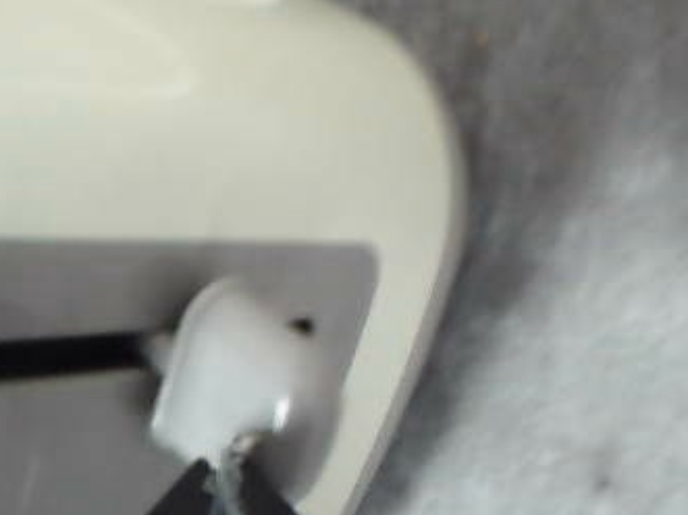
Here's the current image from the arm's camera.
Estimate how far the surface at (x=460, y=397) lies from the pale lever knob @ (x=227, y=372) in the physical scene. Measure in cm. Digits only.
9.3
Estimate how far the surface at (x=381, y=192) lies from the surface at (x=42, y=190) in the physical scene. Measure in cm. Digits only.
7.1
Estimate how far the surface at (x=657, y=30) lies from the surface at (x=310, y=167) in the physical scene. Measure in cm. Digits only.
7.6
